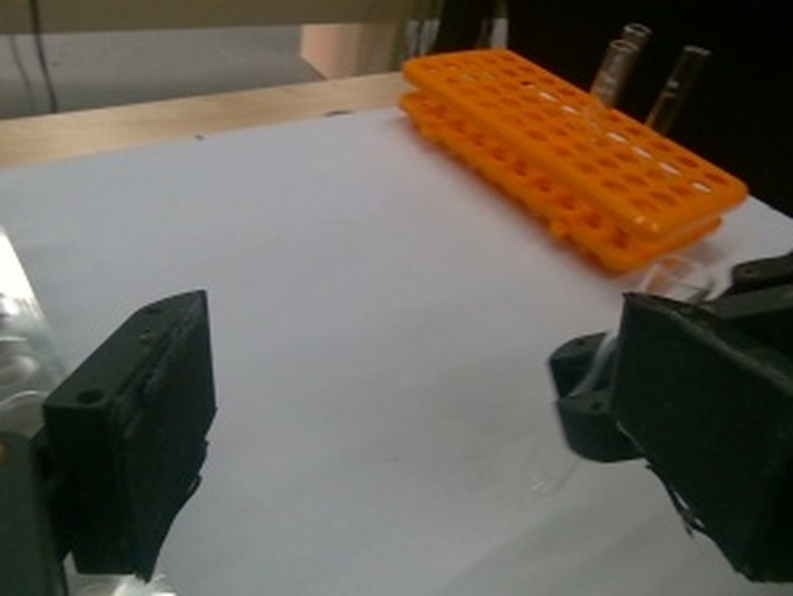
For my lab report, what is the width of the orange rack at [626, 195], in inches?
3.5 inches
